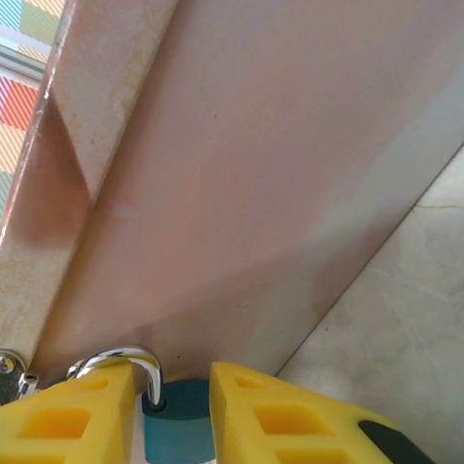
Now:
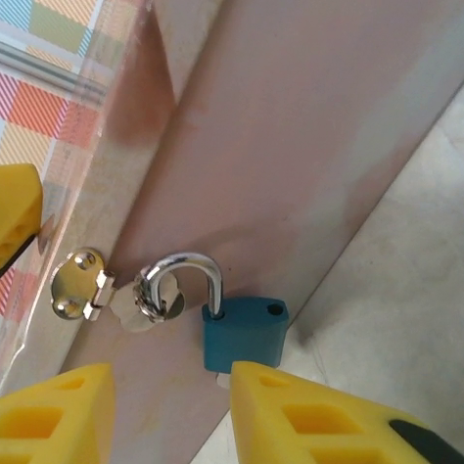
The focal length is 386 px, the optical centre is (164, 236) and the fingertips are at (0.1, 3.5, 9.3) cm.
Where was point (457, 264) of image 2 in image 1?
[409, 349]
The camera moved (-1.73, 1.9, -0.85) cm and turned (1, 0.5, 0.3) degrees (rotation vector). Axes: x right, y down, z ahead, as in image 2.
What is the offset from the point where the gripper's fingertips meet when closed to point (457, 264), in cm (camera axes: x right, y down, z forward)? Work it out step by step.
Match in image 1: (409, 349)
Lens distortion: small
Corrected for the turn = (409, 349) rotated by (-1, -0.5, -0.3) degrees = (406, 354)
Shift in y = 354 - 264 = 90 px
Pixels from centre = 354 - 236 = 118 px
Depth = (focal length · move down - pixels from centre · move ahead) / shift = (386 · 1.9 - 118 · (-0.85)) / 90 = (733.4 - (-100.3)) / 90 = 833.7 / 90 = 9.3 cm
Right of the camera = (x - centre x) · depth / focal length = (457 - 164) · 9.3 / 386 = 7.1 cm
Down from the camera = (y - centre y) · depth / focal length = (264 - 236) · 9.3 / 386 = 0.7 cm
Offset = (right, down, depth) - fingertips = (7.1, 0.7, 9.3) - (0.1, 3.5, 9.3) = (7.0, -2.8, 0.0) cm
Between the fingers? no
